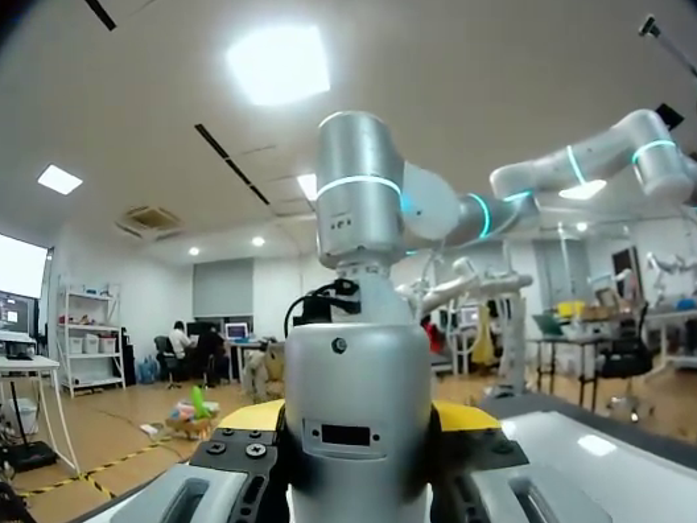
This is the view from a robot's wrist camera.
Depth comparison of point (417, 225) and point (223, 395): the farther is point (223, 395).
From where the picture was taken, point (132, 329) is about 372 centimetres away.
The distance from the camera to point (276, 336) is 469 centimetres.
